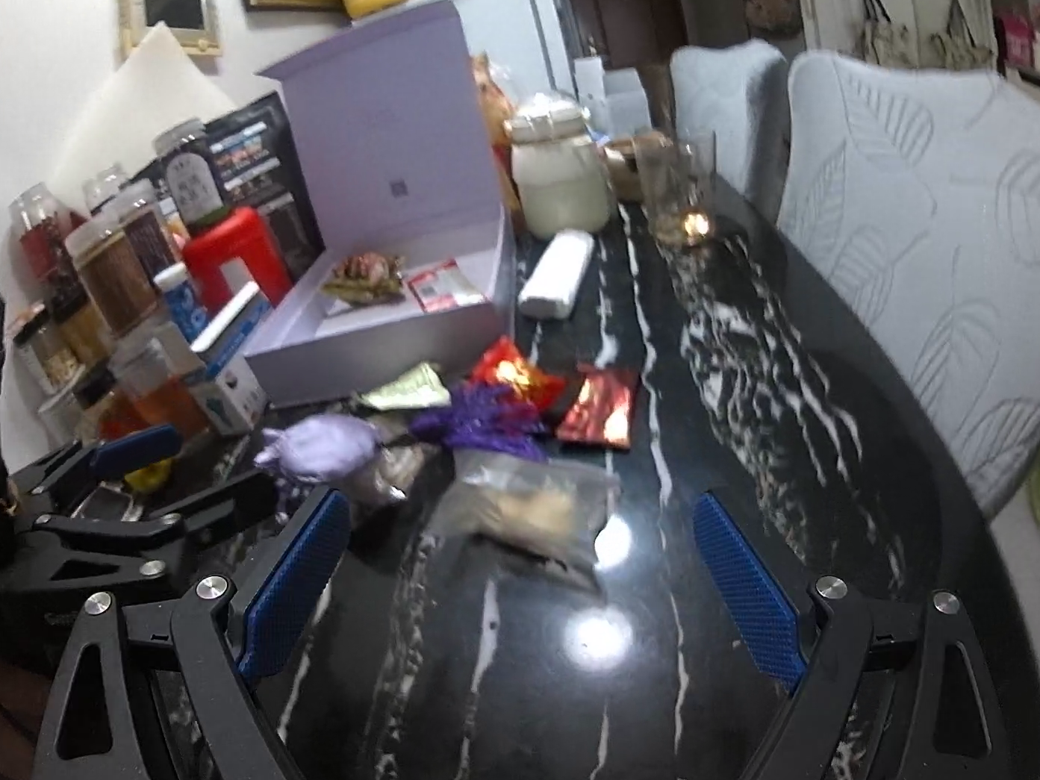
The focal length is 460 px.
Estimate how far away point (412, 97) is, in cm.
42.3
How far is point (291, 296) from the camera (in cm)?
41.8
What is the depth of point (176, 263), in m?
0.339
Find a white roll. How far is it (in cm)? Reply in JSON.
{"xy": [558, 275], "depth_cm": 39.6}
